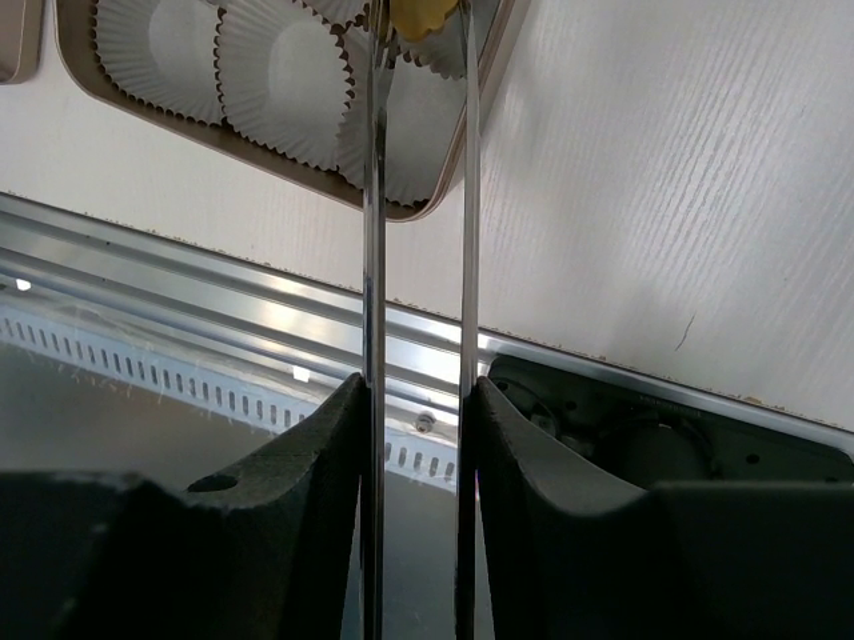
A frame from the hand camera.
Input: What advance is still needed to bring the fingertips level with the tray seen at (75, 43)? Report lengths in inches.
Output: 6.4 in
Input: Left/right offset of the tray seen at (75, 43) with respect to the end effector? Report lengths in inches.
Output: 6.2 in left
